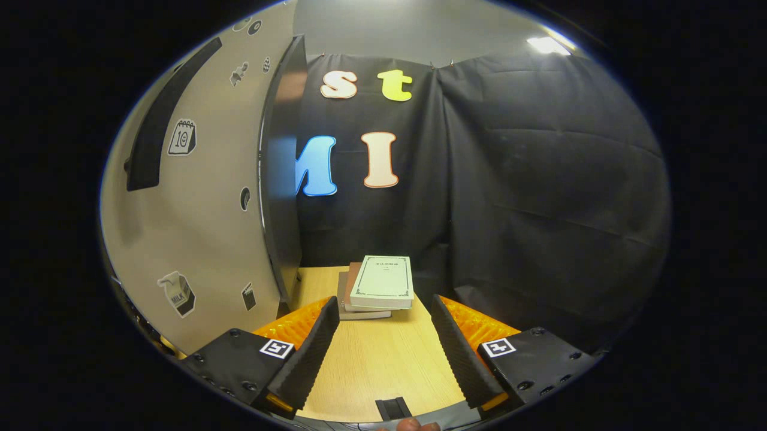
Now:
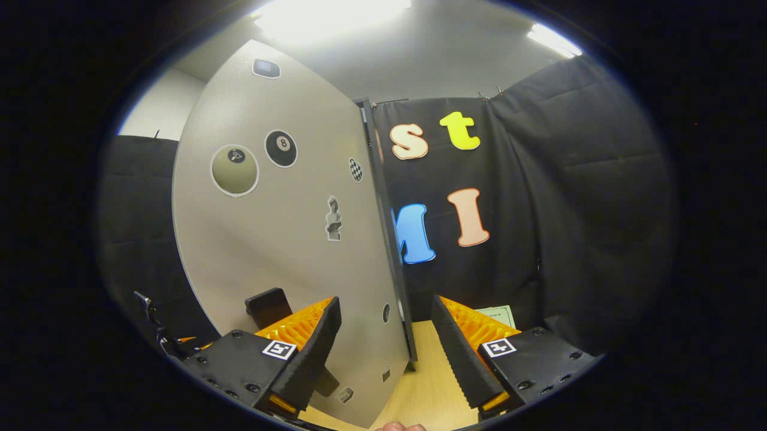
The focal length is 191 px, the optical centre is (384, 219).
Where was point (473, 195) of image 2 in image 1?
[388, 139]
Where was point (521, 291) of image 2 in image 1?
[430, 251]
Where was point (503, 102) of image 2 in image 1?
[450, 71]
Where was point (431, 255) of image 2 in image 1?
[332, 189]
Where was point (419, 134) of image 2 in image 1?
[352, 80]
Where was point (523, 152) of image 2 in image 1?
[454, 112]
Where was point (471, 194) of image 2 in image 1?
[387, 138]
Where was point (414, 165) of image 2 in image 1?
[336, 103]
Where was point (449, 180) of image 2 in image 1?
[368, 122]
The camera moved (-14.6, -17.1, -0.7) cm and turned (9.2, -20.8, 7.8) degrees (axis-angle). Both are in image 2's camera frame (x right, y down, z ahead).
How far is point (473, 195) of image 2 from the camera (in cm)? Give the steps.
Same point in image 1: (388, 139)
Lens distortion: too large to triangulate
Depth ≈ 80.0 cm
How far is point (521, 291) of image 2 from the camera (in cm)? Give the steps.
Same point in image 1: (430, 251)
Lens distortion: too large to triangulate
Depth ≈ 71.8 cm
